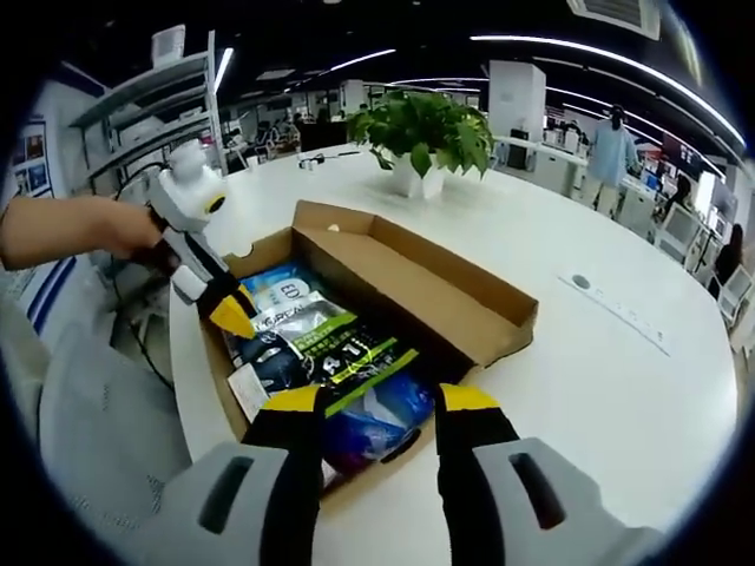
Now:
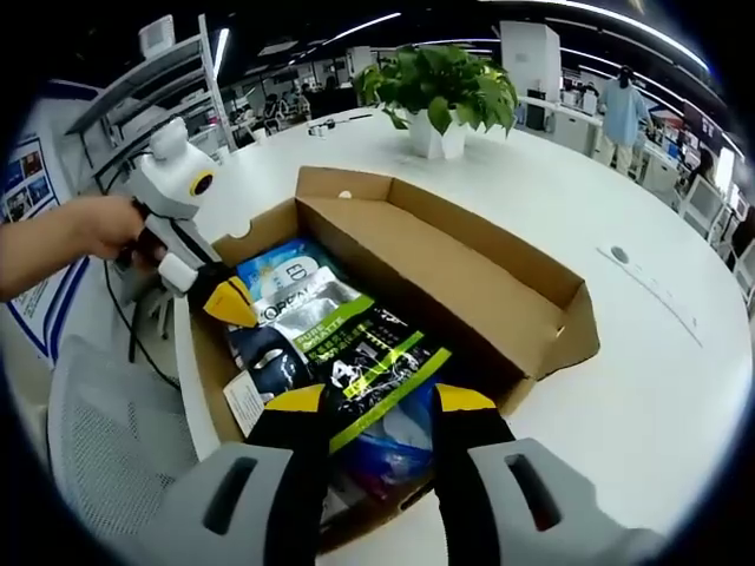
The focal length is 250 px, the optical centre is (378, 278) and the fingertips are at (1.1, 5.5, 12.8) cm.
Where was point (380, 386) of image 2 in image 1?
[361, 374]
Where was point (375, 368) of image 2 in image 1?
[358, 362]
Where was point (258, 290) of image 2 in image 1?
[256, 304]
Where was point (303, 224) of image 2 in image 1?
[297, 251]
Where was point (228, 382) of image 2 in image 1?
[231, 373]
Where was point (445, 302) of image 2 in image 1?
[418, 315]
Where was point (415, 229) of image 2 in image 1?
[394, 259]
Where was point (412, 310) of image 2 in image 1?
[389, 322]
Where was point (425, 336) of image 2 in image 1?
[398, 341]
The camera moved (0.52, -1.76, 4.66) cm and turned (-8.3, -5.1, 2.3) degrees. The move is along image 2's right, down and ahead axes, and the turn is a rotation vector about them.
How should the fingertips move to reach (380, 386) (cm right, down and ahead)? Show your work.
Same point in image 1: (361, 374)
Lens distortion: small
With the camera's turn undone = (361, 374) rotated by (8.3, 5.1, -2.3) degrees = (387, 334)
Parallax in y = 334 − 386 = -52 px
Pixels from centre = 334 − 278 = 56 px
Depth = (focal length × move down − pixels from centre × move ahead) ÷ parallax = (250 × (-1.76) − 56 × 4.66) ÷ (-52) = (-440 − 260.96) ÷ (-52) = -700.96 ÷ (-52) = 13.5 cm
Right of the camera ≈ 0.1 cm
Down from the camera ≈ 6.2 cm
Offset = (right, down, depth) − fingertips = (0.1, 6.2, 13.5) − (1.1, 5.5, 12.8) = (-1.0, 0.7, 0.7) cm
Between the fingers? maybe
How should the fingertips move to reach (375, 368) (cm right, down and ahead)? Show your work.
Same point in image 1: (358, 362)
Lens distortion: small
With the camera's turn undone = (358, 362) rotated by (8.3, 5.1, -2.3) degrees = (383, 323)
Parallax in y = 323 − 368 = -45 px
Pixels from centre = 323 − 278 = 45 px
Depth = (focal length × move down − pixels from centre × move ahead) ÷ parallax = (250 × (-1.76) − 45 × 4.66) ÷ (-45) = (-440 − 209.7) ÷ (-45) = -649.7 ÷ (-45) = 14.4 cm
Right of the camera ≈ -0.2 cm
Down from the camera ≈ 5.4 cm
Offset = (right, down, depth) − fingertips = (-0.2, 5.4, 14.4) − (1.1, 5.5, 12.8) = (-1.3, -0.1, 1.6) cm
Between the fingers? no
